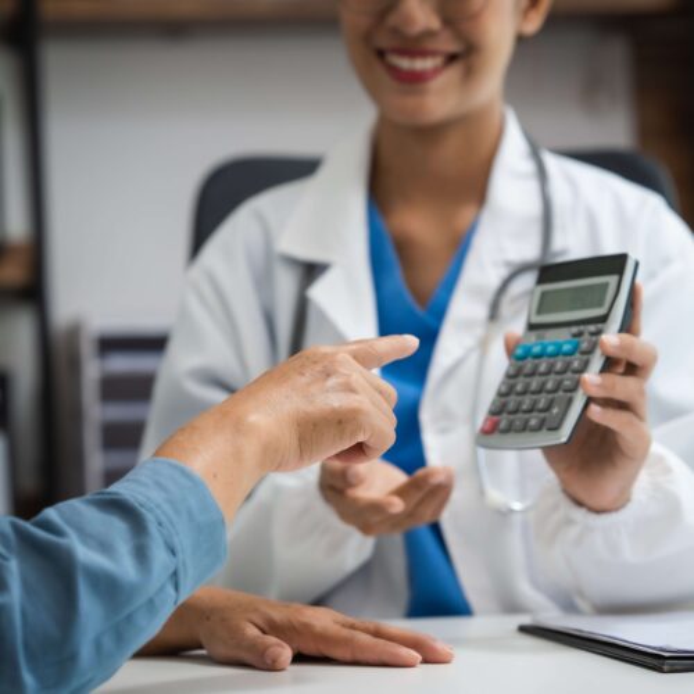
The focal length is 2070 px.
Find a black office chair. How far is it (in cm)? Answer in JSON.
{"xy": [286, 171], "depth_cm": 247.0}
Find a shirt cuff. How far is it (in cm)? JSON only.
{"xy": [181, 518], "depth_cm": 143.7}
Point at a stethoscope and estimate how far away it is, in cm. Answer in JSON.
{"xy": [487, 339], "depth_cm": 212.5}
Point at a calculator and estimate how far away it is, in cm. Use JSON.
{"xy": [560, 351], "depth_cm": 183.3}
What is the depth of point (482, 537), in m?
2.067
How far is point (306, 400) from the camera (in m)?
1.566
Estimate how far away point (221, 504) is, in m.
1.470
